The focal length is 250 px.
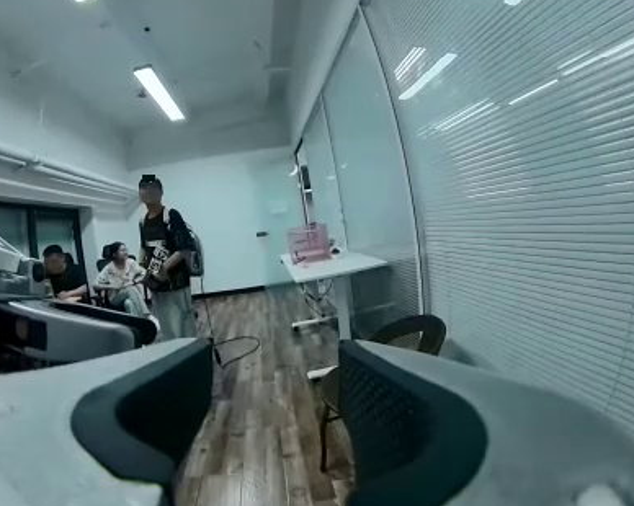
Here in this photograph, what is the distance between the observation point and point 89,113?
2.378m

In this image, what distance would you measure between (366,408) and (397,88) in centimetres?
138.2

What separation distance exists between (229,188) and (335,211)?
7.899ft

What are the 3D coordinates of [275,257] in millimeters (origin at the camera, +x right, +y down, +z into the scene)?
(-717, 77, 4235)

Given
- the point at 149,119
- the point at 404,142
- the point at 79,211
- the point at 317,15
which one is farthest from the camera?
the point at 149,119

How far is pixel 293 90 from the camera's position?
3.087 m

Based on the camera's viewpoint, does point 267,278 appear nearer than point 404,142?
No

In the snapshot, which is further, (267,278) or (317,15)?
(267,278)

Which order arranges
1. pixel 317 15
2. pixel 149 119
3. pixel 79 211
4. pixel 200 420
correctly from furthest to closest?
pixel 149 119 > pixel 79 211 > pixel 317 15 > pixel 200 420

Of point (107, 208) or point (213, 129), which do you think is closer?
point (107, 208)

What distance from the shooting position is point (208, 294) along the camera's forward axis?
4.095m

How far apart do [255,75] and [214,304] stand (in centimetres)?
366.8

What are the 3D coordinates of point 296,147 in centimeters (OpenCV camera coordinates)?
(-30.6, -171.0, 376.0)

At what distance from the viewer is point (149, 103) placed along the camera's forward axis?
2939mm

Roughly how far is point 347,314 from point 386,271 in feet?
1.285

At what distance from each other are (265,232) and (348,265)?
274.9cm

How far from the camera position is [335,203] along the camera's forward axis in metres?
2.399

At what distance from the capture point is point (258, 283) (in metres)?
4.235

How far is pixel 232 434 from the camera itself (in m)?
1.236

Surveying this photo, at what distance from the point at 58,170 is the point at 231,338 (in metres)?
2.876

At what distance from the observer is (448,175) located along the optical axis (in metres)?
0.933

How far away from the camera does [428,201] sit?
109.0 cm

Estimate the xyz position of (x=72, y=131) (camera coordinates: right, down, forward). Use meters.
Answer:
(-3.288, -1.583, 2.112)
